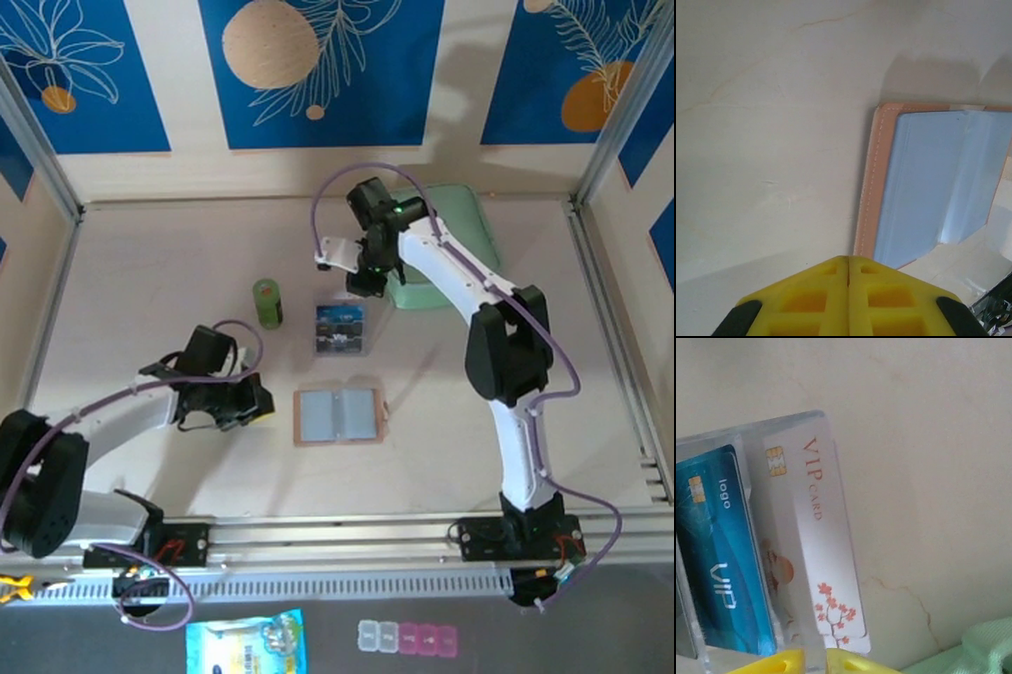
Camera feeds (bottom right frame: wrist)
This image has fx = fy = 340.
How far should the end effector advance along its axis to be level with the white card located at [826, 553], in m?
0.053 meters.

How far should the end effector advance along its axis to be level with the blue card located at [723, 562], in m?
0.056 meters.

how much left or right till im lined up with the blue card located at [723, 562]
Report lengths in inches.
About 1.6 inches to the left, I think.

